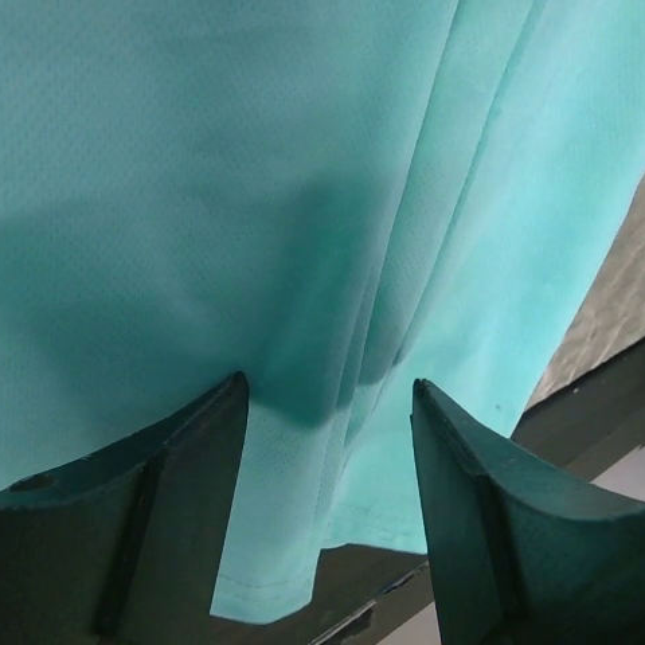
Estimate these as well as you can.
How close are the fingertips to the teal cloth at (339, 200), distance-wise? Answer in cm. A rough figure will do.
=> 5 cm
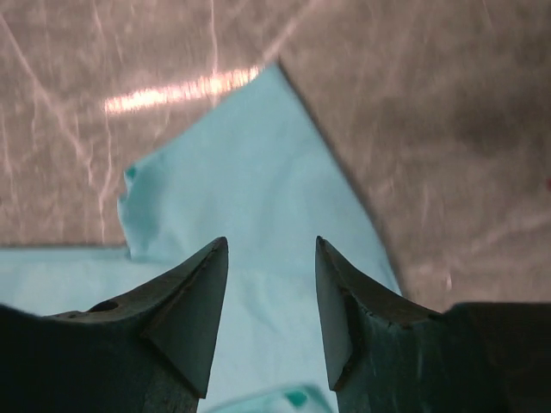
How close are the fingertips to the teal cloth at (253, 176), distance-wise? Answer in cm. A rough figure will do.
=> 9 cm
